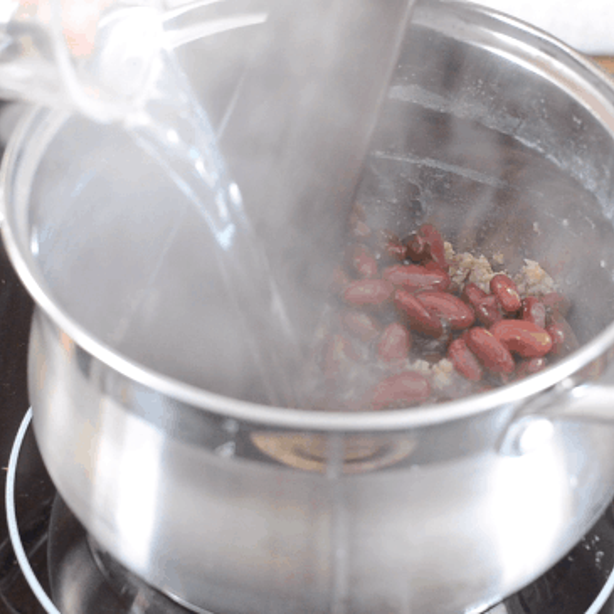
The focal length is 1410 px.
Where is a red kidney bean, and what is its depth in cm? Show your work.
Location: (522, 337)
Edges: (492, 327), (550, 349)
Size in pixels = sqrt((550 - 492)^2 + (349 - 327)^2) = 62 px
True size: about 2.0 cm
Distance = focal length * true size / size in pixels = 1410 * 2.0 / 62 = 45.5 cm
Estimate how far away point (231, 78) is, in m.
0.441
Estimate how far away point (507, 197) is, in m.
0.475
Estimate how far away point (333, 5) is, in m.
0.427
